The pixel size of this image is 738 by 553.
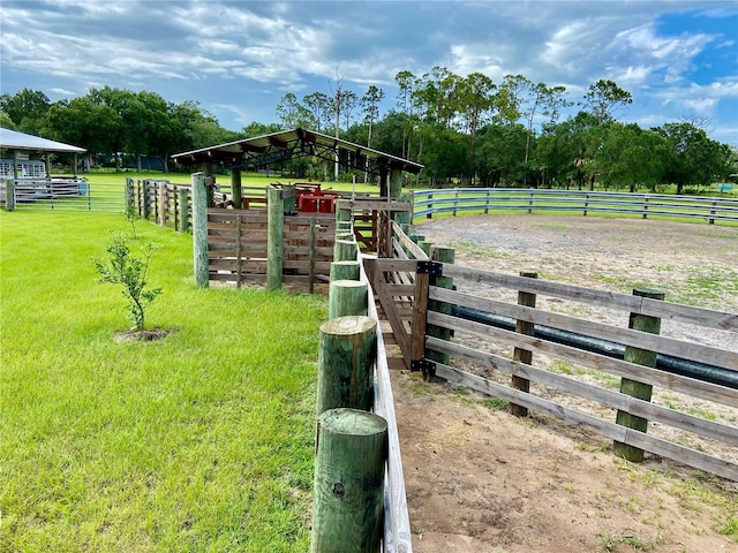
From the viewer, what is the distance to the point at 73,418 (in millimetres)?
3775

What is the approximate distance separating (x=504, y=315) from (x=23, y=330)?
17.5ft

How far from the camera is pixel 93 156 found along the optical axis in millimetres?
68438

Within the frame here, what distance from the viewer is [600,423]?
3.69 m

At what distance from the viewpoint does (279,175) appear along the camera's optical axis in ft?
212

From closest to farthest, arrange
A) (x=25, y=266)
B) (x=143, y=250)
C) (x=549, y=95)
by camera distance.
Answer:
(x=25, y=266) → (x=143, y=250) → (x=549, y=95)

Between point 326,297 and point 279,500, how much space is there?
5.22 metres

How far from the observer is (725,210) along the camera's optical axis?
21031 mm

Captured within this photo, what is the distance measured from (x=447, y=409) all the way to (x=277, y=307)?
11.9 feet

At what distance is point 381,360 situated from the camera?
5.34ft

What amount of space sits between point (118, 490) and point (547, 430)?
3084mm

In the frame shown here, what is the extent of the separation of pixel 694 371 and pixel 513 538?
164 centimetres

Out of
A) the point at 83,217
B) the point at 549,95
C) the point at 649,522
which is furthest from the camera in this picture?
the point at 549,95

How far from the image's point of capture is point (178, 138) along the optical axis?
228 feet

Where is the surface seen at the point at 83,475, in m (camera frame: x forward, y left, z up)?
(3.09, 1.77, -1.23)

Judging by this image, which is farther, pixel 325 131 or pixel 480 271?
pixel 325 131

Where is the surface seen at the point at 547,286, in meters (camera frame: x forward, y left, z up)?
(3.94, -1.40, -0.08)

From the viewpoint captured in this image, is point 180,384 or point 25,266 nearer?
point 180,384

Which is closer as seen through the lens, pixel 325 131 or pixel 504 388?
pixel 504 388

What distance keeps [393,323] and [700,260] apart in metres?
10.3

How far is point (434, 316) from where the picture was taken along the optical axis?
185 inches

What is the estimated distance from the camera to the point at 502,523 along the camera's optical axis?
9.36 ft

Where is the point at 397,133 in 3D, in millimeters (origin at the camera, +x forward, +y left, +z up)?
(58125, -3289, 16711)
